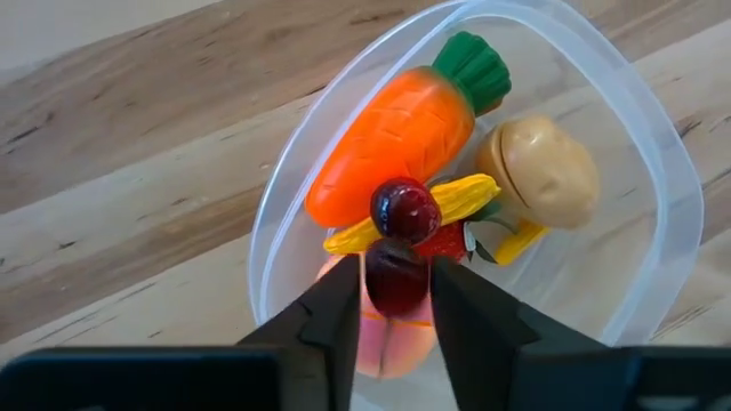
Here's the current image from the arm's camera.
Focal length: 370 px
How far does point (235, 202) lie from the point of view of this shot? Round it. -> roughly 17 centimetres
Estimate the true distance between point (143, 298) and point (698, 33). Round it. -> roughly 33 centimetres
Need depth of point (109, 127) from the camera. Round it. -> roughly 15 centimetres
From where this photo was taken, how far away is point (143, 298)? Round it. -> roughly 16 centimetres
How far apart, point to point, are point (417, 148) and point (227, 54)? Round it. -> roughly 9 centimetres
